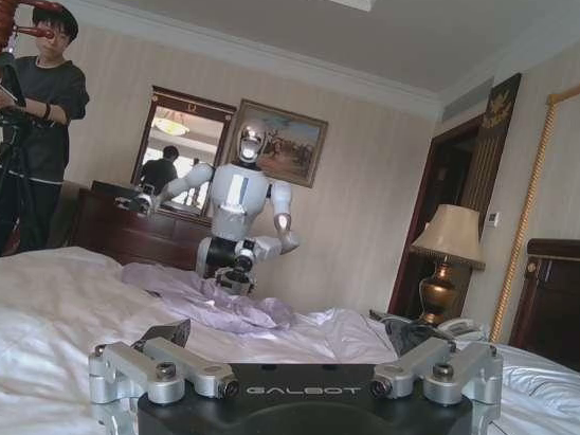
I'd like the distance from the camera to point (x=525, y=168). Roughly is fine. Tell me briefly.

The range from the camera to point (x=525, y=168) is 239 centimetres.

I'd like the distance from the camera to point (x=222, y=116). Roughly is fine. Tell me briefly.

The range from the camera to point (x=222, y=116) is 364 centimetres.

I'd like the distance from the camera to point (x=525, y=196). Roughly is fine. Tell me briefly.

The range from the camera to point (x=525, y=196) is 230 centimetres.

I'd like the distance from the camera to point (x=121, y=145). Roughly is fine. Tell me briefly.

The range from the camera to point (x=121, y=145) is 358 centimetres.

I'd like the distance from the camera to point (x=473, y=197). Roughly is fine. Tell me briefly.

The range from the camera to point (x=473, y=197) is 280 centimetres.

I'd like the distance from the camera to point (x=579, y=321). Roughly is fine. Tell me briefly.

The range from the camera to point (x=579, y=321) is 168 centimetres.

